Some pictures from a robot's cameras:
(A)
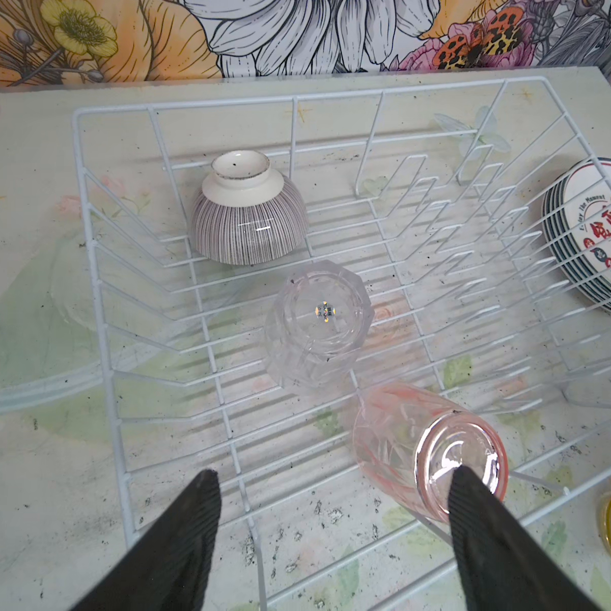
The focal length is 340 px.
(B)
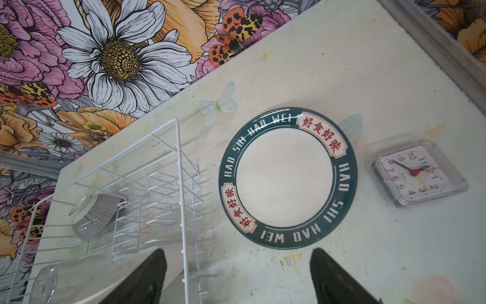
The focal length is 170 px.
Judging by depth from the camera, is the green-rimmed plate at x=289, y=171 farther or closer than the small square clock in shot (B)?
farther
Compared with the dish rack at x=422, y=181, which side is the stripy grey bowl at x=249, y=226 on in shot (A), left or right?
left
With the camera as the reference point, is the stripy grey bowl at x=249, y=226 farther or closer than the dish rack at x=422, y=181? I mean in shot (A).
closer
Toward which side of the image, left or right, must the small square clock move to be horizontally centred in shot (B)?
left
